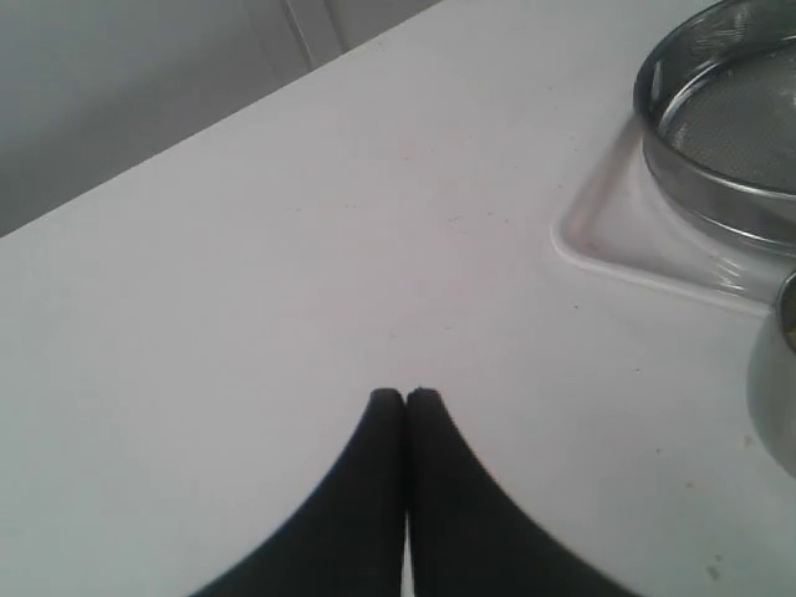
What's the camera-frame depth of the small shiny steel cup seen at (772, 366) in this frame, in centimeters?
~20.4 centimetres.

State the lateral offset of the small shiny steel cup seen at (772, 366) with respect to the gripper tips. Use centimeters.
Right 12.3 centimetres.

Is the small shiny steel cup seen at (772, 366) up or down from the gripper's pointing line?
Down.

